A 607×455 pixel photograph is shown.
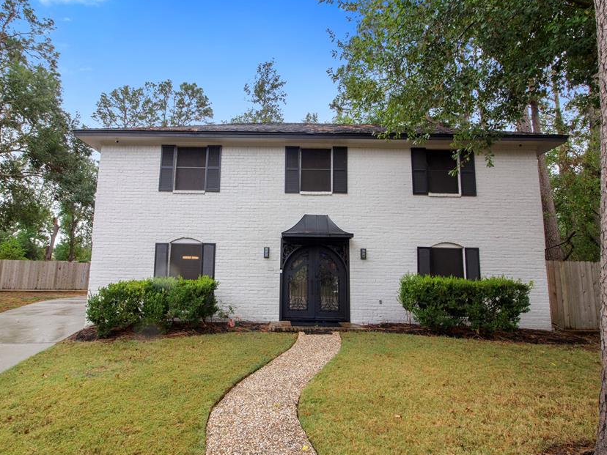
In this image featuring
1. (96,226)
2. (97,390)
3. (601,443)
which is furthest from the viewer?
(96,226)

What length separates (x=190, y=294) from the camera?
23.9 feet

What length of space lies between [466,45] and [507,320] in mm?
5985

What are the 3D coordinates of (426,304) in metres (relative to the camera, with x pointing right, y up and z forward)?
(2.70, -1.71, 7.81)

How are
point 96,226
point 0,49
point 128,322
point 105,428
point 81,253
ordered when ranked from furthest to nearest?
point 81,253 > point 0,49 > point 96,226 > point 128,322 > point 105,428

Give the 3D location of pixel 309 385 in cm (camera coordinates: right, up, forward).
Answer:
(6, -201, 434)

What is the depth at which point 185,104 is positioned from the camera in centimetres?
2491

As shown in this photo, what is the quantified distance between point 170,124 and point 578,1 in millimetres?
23575

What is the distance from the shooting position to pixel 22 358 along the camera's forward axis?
5403mm

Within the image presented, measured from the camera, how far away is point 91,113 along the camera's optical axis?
24057 millimetres

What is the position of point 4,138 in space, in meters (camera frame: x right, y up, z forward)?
(-16.36, 4.89, 17.51)

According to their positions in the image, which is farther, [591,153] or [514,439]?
[591,153]

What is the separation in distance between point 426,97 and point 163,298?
23.3 feet

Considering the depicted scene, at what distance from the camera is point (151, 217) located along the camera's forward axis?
8.79 m

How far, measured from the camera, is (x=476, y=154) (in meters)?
9.42

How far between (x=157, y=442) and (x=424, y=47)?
769 cm

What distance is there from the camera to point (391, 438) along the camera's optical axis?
3.02m

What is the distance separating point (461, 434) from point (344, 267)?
5938mm

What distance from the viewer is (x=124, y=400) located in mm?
3691

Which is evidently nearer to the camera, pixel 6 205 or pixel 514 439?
pixel 514 439

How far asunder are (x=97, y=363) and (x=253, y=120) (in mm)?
19714

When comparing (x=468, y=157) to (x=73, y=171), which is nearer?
(x=468, y=157)

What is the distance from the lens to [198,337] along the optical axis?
6.96 metres
